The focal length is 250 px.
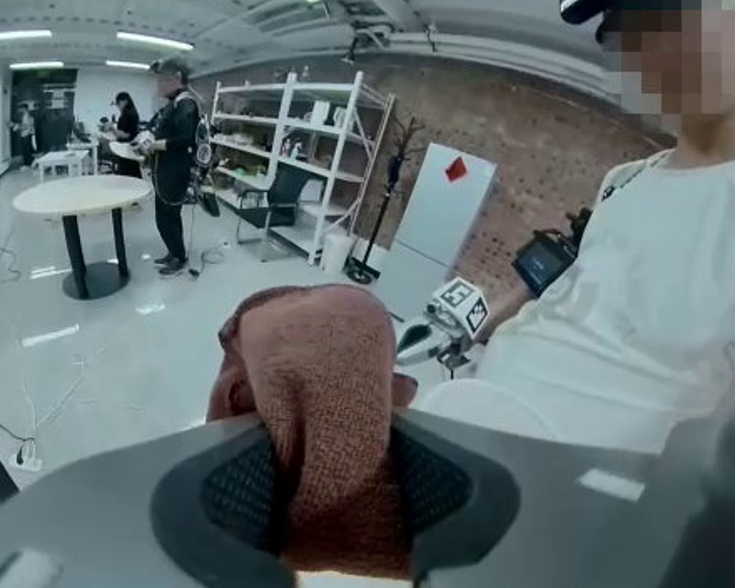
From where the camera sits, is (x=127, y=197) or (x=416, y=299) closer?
(x=127, y=197)

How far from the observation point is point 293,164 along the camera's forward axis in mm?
2609

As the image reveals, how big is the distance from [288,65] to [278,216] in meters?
2.797

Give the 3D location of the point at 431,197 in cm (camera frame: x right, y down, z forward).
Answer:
(52.9, -76.6, 194.9)

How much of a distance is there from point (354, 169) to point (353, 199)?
377 mm

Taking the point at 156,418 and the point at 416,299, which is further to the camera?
the point at 416,299

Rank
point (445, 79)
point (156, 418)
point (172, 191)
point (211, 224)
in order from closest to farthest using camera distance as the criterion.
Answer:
1. point (156, 418)
2. point (172, 191)
3. point (445, 79)
4. point (211, 224)

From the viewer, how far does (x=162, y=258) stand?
5.900 feet

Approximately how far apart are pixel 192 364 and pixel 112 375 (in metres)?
0.474

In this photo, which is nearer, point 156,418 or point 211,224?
point 156,418

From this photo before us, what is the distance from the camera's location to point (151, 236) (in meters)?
2.174

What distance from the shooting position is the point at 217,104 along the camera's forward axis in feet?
10.791

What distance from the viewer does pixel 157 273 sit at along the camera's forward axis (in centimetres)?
175.3

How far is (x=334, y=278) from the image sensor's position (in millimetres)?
2795

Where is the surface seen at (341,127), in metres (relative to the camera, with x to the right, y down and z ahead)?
(-0.231, -1.752, 2.343)

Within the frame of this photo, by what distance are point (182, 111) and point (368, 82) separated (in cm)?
221.6

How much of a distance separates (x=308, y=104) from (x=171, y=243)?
2.625 meters

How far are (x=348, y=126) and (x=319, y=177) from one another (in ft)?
2.585

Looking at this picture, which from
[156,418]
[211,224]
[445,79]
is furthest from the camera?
[211,224]

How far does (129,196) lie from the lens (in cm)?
110.7

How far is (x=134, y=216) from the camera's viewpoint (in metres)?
2.388

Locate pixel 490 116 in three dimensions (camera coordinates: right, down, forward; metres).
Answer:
(1.229, -1.678, 2.034)

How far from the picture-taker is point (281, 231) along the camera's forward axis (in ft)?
9.899
